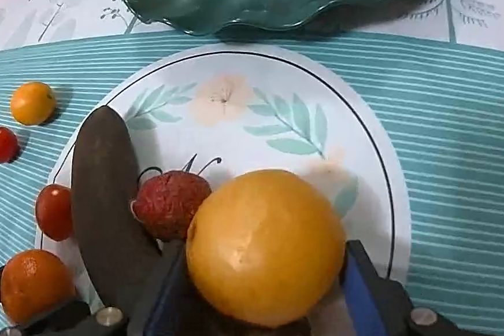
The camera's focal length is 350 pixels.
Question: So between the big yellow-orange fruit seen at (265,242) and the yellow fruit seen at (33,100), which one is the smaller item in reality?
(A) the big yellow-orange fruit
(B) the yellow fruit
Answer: (B) the yellow fruit

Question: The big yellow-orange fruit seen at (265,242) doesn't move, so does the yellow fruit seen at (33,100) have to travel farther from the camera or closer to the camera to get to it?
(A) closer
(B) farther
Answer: (A) closer

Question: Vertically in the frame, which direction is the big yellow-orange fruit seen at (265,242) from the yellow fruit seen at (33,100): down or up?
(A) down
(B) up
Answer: (A) down

